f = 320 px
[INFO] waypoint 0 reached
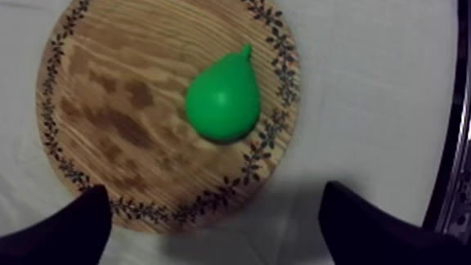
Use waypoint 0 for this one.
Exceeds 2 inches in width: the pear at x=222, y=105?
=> Yes
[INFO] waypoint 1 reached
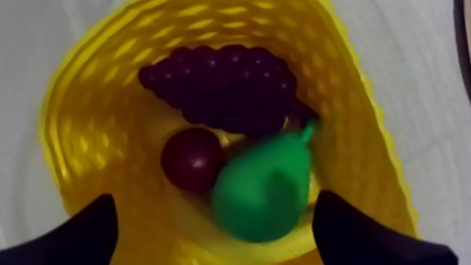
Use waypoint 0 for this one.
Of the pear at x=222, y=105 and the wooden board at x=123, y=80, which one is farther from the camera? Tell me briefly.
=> The wooden board, I'd say.
